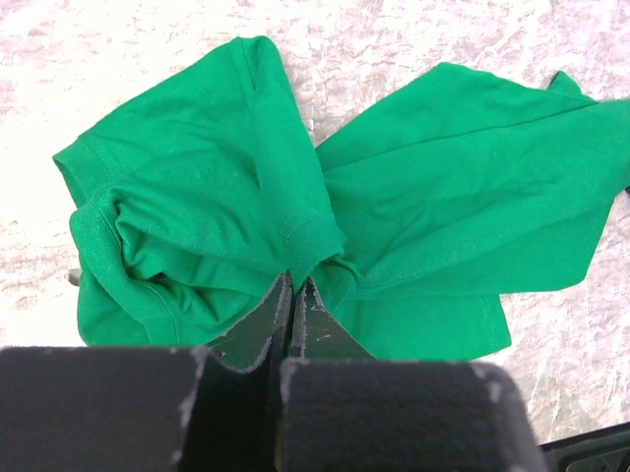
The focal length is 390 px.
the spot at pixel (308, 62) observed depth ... 296mm.
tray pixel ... Not in frame.
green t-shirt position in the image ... (247, 217)
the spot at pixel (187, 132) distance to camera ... 262mm.
